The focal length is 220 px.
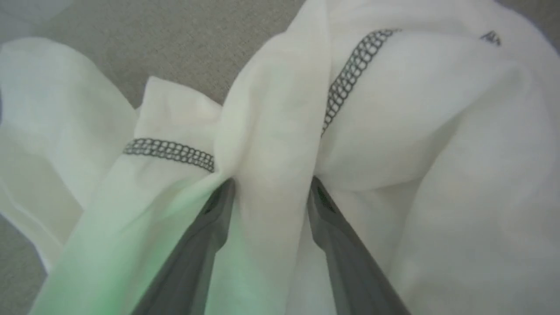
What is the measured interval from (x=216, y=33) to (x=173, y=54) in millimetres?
35

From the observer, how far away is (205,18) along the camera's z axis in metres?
0.167

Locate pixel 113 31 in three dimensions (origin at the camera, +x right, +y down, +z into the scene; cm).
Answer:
(-15.0, -11.2, 18.9)

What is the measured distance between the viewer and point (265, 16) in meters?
0.155

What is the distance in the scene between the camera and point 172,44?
0.163 meters

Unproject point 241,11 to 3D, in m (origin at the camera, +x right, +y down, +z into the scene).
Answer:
(-0.028, -0.109, 0.162)

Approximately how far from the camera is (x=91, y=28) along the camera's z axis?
199 mm

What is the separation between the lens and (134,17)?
18.9 centimetres

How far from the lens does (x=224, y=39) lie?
0.154 m

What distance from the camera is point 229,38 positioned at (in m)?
0.153

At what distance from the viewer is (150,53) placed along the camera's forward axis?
0.164m

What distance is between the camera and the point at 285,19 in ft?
0.491

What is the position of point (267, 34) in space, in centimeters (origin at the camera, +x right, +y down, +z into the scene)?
(-0.7, -8.3, 14.8)
